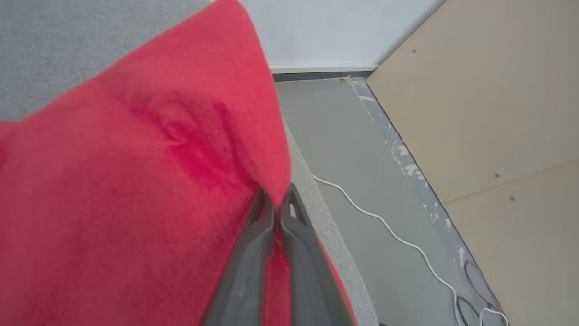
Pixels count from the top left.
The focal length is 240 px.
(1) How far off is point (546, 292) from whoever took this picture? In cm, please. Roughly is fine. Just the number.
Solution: 59
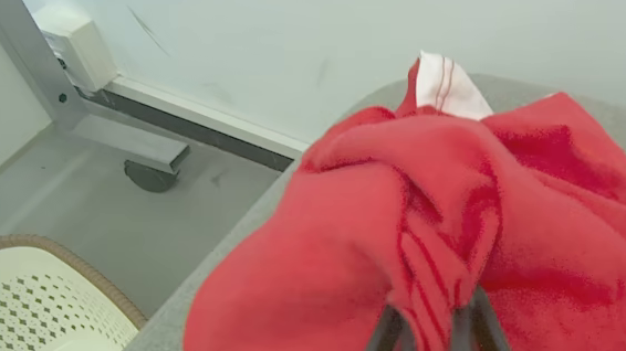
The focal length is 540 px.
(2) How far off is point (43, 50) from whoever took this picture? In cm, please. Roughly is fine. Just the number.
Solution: 79
